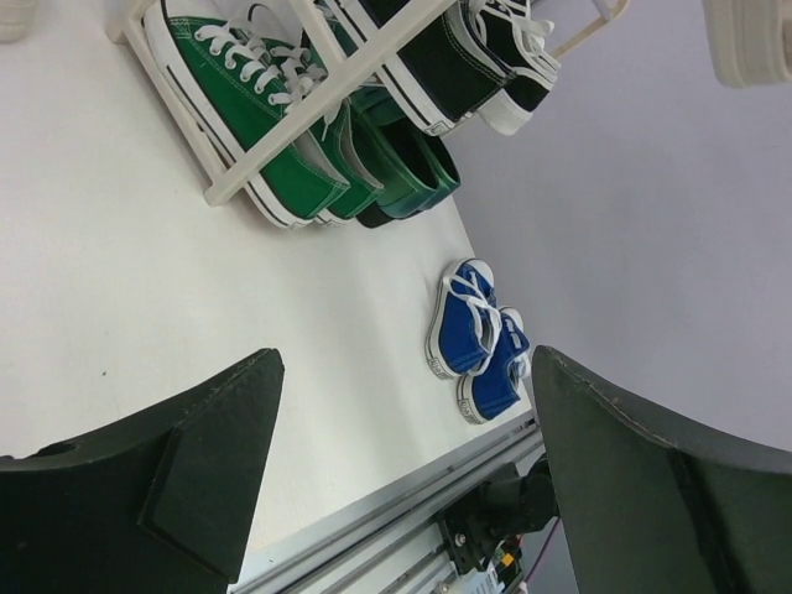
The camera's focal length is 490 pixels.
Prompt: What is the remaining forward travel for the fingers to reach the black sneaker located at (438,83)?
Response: 29.4cm or so.

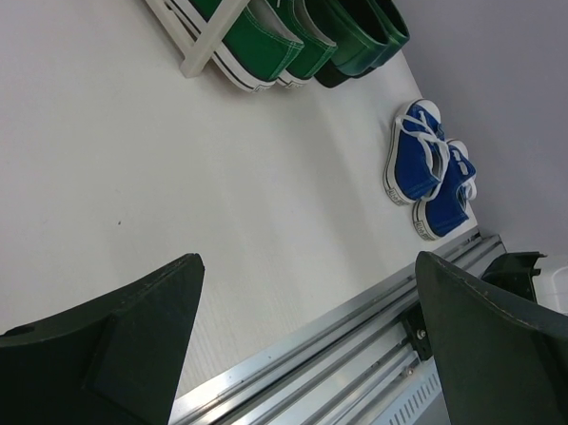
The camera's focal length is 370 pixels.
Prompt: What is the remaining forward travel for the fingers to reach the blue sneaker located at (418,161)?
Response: 33.6cm or so.

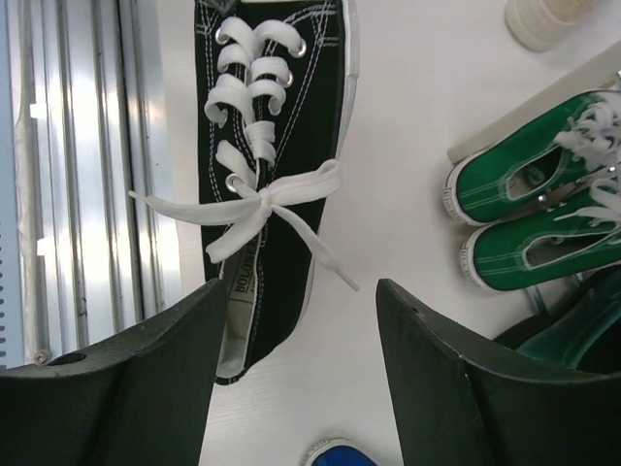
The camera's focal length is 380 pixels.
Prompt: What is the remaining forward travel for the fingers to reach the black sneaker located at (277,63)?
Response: 10.9cm or so.

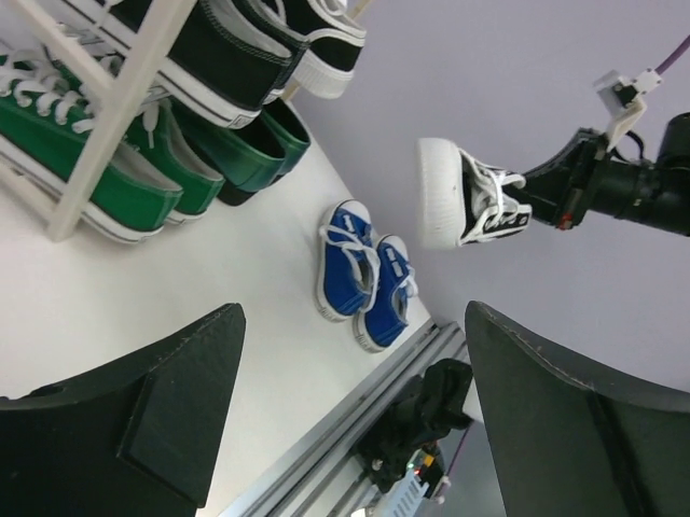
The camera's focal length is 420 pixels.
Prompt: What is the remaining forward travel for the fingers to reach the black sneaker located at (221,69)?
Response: 23.9cm or so.

